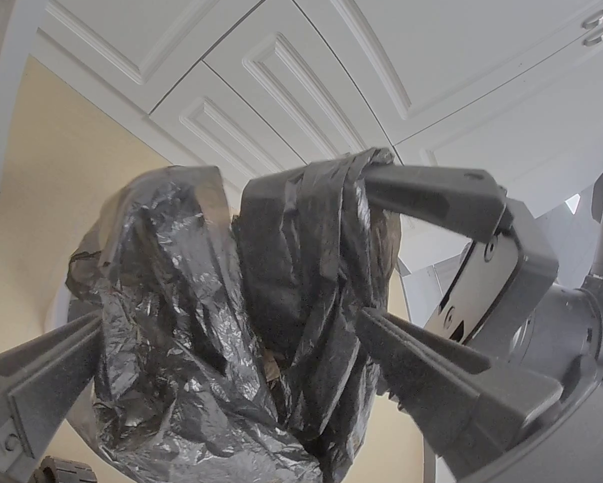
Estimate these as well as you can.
camera distance: the spot at x=54, y=232 less than the spot at x=471, y=96?
Yes

Quick one: depth of the spot at x=257, y=20, in cm? Digits only.
31.1

What's the camera's distance to the spot at x=441, y=17, in cm? Digits only.
32.1

How far from the camera would you say the spot at x=48, y=109 is, in cm? Digits only.
30.0

What's the distance to the spot at x=184, y=89 from the camera position, in cm? Digits only.
39.8

Depth reading at the spot at x=108, y=40, in cm? Digits only.
28.4

